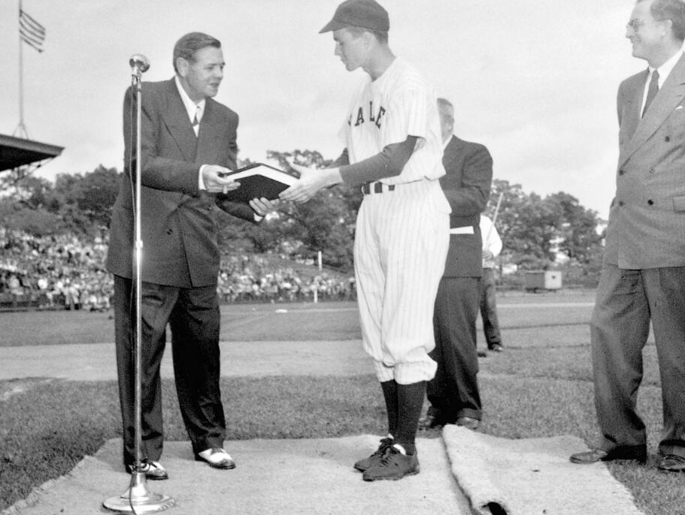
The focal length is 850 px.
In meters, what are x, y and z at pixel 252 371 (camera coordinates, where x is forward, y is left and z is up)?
(8.59, 0.90, -1.15)

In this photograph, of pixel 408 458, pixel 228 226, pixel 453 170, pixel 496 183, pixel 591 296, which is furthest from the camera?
pixel 496 183

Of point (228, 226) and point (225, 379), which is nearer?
point (225, 379)

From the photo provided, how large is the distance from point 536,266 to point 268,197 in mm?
71391

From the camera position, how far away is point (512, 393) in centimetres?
683

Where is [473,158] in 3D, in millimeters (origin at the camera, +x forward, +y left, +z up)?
(6058, -944, 714)

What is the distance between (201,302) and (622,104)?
2576 millimetres

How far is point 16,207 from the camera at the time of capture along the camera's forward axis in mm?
68844

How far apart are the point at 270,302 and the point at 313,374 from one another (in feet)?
87.6

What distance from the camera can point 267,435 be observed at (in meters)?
5.35

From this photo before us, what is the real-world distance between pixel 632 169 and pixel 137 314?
262 cm

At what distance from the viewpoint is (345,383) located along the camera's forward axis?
7443mm

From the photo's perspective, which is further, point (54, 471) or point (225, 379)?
point (225, 379)

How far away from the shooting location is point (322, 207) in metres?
56.6

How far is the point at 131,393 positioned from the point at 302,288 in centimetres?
3518

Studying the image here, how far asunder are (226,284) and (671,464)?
31037 mm

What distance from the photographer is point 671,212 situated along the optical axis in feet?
13.8

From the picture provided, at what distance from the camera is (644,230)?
4273 millimetres

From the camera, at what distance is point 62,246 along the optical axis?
121 ft

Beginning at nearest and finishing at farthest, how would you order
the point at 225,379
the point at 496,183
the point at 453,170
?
the point at 453,170 → the point at 225,379 → the point at 496,183

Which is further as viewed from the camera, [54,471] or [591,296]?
[591,296]

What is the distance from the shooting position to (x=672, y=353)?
4.29 meters

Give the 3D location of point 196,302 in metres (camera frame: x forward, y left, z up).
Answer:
(4.65, 0.79, -0.24)
